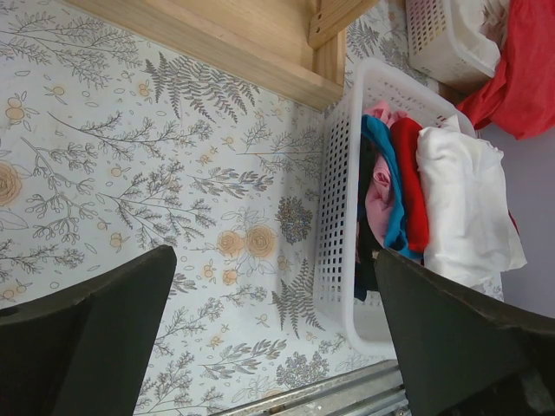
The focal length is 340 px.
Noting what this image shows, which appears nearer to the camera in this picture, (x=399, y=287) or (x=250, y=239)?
(x=399, y=287)

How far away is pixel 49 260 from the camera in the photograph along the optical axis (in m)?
0.293

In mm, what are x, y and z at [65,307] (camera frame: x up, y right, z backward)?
(-22, -50, -78)

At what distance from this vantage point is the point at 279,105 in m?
0.457

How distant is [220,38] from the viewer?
0.362m

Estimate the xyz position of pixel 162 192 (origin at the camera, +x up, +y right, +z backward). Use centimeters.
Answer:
(2.1, -12.4, -35.5)

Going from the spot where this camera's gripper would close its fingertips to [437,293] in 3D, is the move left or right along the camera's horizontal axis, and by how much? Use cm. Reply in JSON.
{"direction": "right", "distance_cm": 4.8}

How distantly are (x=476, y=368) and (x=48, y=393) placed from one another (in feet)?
0.307

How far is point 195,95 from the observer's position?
0.390 meters

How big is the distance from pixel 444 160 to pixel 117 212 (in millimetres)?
339

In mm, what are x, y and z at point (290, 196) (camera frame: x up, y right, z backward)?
(22, 15, -446)

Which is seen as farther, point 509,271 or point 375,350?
point 509,271

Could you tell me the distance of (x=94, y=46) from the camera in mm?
337

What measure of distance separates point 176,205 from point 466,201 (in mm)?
320

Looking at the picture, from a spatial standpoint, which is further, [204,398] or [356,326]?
[356,326]

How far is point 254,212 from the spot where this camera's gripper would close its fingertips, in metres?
0.266

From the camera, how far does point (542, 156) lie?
27.66 inches

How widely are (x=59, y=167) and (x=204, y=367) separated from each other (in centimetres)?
24.4

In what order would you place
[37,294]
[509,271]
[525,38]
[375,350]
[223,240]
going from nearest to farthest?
[37,294] → [375,350] → [223,240] → [525,38] → [509,271]

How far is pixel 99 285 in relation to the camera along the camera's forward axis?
0.095 metres

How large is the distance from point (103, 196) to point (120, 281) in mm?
258

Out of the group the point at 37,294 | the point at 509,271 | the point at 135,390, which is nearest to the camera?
the point at 135,390

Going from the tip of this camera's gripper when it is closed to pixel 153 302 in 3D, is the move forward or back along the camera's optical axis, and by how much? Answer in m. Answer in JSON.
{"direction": "back", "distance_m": 0.024}

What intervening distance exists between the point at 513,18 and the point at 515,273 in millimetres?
519

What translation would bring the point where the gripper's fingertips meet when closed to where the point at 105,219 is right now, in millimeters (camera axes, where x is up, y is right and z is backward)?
(12, -164, -172)

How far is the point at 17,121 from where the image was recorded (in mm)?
294

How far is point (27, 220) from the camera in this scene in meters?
0.288
